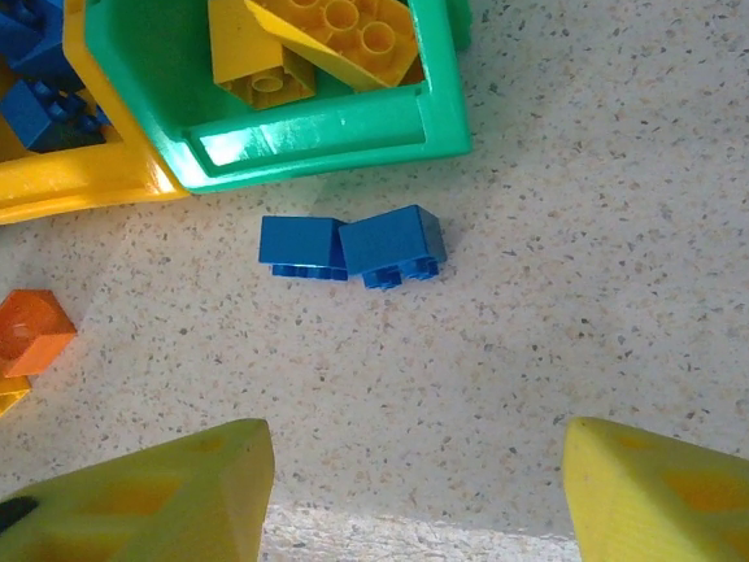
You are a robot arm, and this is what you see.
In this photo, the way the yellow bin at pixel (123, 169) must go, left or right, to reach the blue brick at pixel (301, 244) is right.
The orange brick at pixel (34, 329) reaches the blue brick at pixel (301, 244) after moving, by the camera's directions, 15 cm right, 4 cm up and 6 cm back.
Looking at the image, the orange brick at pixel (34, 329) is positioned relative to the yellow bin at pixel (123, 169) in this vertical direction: down.
